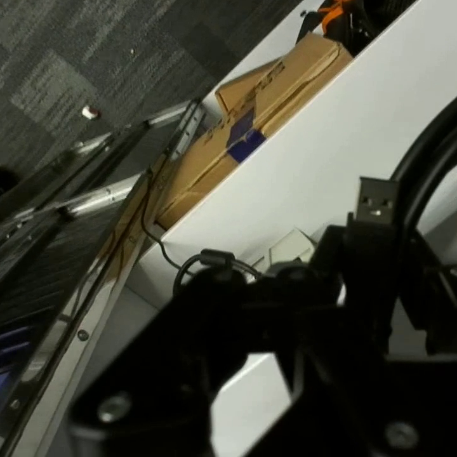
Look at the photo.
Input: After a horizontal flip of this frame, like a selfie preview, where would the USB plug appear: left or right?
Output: left
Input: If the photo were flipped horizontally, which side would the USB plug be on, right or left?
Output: left
